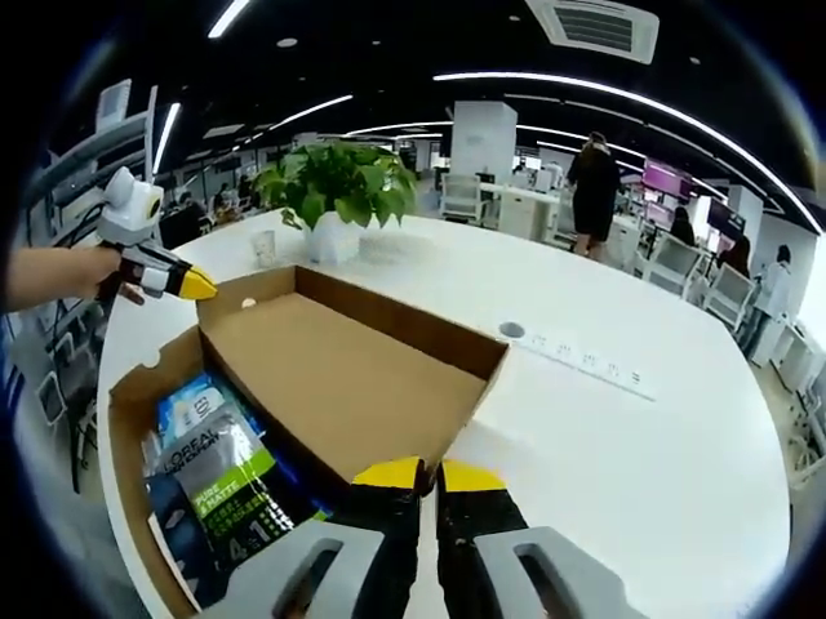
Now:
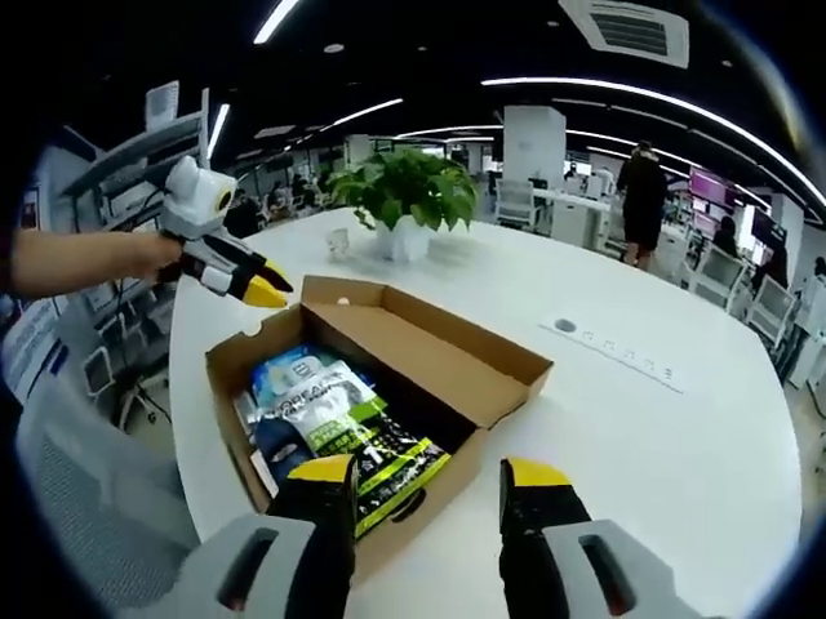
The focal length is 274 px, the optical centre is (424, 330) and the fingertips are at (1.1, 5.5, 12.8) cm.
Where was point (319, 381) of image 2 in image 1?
[208, 426]
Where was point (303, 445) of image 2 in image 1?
[191, 512]
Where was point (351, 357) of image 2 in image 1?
[242, 394]
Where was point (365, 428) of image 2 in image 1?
[264, 486]
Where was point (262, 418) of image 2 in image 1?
[156, 472]
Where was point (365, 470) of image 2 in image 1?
[253, 548]
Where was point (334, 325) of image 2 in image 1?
[224, 354]
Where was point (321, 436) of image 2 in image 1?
[206, 502]
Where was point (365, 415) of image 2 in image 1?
[263, 468]
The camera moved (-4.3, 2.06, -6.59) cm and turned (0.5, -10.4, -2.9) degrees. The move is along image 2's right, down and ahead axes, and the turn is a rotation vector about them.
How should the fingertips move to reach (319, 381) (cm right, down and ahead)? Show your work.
Match in image 1: (208, 426)
Lens distortion: too large to triangulate
Estimated depth ≈ 25.5 cm
Right of the camera ≈ -10.4 cm
Down from the camera ≈ 5.0 cm
From the fingertips = (right, down, depth) − fingertips = (-10.4, 5.0, 25.5) − (1.1, 5.5, 12.8) = (-11.5, -0.5, 12.7) cm
Would closing now pinch that exact spot? no
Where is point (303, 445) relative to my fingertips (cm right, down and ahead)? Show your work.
Match in image 1: (191, 512)
Lens distortion: too large to triangulate
Estimated depth ≈ 18.9 cm
Right of the camera ≈ -9.6 cm
Down from the camera ≈ 9.2 cm
From the fingertips = (right, down, depth) − fingertips = (-9.6, 9.2, 18.9) − (1.1, 5.5, 12.8) = (-10.7, 3.7, 6.1) cm
Would closing now pinch that exact spot? no
